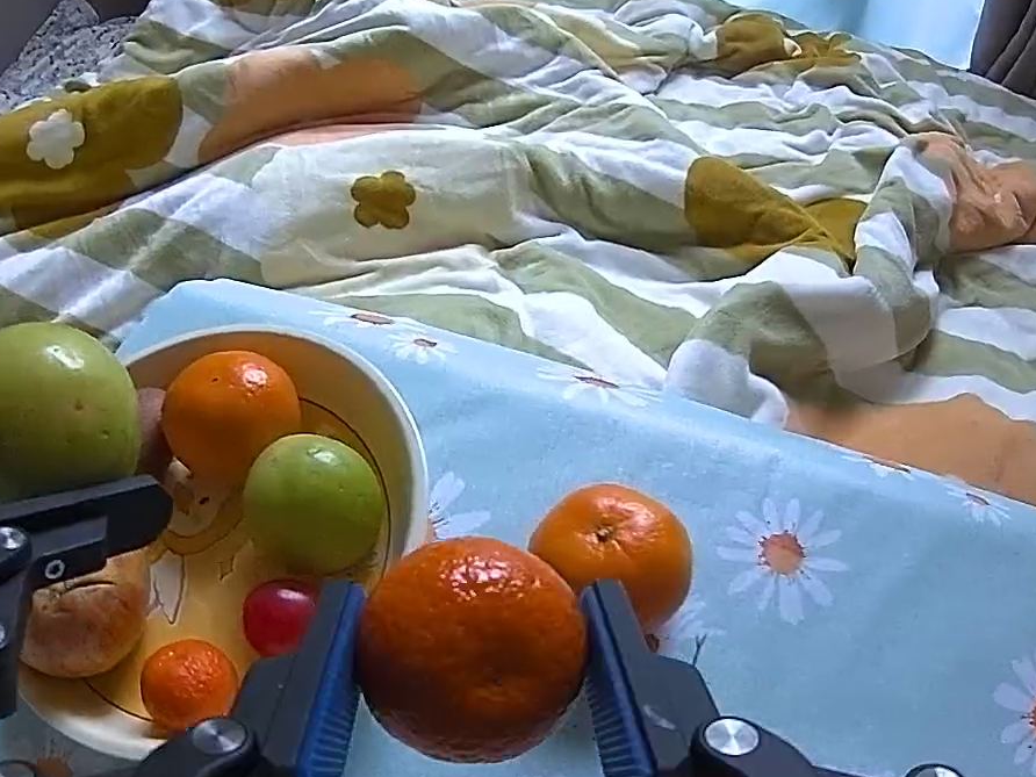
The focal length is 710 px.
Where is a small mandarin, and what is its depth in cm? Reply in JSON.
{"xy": [191, 685], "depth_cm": 22.1}
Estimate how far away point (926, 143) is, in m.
0.652
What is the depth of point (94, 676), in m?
0.251
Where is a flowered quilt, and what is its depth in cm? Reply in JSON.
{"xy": [581, 175], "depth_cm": 67.0}
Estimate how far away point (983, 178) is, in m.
0.647
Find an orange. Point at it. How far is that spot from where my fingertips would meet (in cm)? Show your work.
Where the fingertips would meet: pixel (473, 620), depth ≈ 12.9 cm
Orange: pixel (470, 648), depth ≈ 10.1 cm
Ahead = object depth - fingertip depth = 10.1 - 12.9 = -2.8 cm
Right of the fingertips ≈ -0.1 cm
Down from the fingertips ≈ -0.4 cm
Distance = √(ahead² + right² + down²) = √((-2.8)² + (-0.1)² + (-0.4)²) = 2.8 cm
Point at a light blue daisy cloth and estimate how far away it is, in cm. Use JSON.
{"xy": [870, 654], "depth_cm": 23.6}
